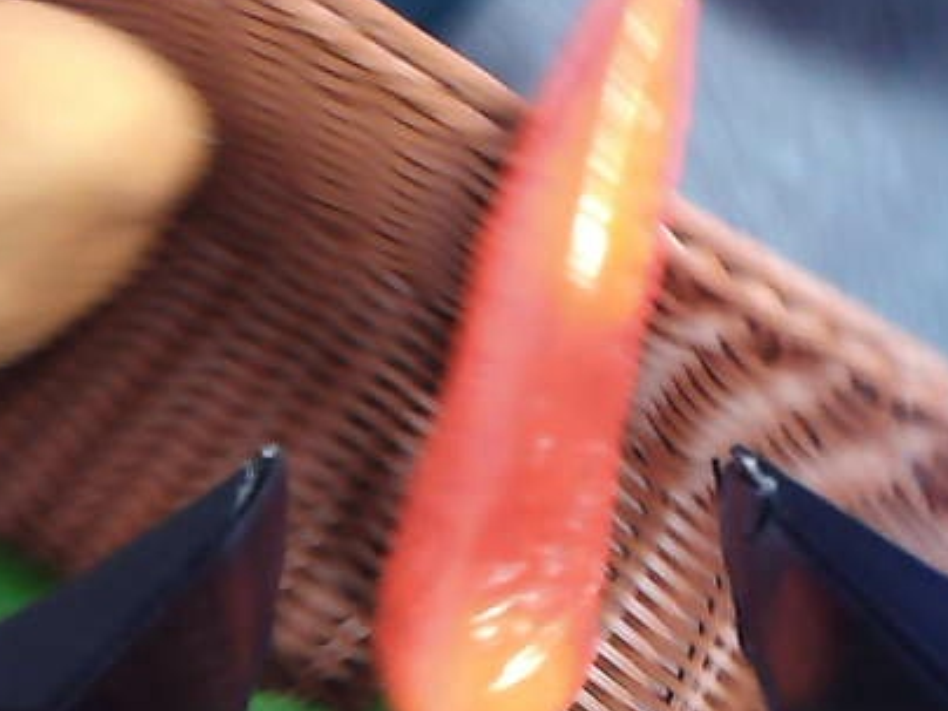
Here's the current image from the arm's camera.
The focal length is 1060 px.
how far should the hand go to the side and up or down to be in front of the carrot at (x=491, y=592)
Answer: 0.002 m to the left, then 0.041 m down
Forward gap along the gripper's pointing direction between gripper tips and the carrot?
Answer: 0.033 m
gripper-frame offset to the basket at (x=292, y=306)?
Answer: 0.051 m to the left, then 0.025 m down, then 0.121 m forward
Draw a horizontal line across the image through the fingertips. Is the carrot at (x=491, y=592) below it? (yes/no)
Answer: yes
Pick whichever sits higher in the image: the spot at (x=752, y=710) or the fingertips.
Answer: the fingertips
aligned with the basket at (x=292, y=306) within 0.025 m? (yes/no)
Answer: no
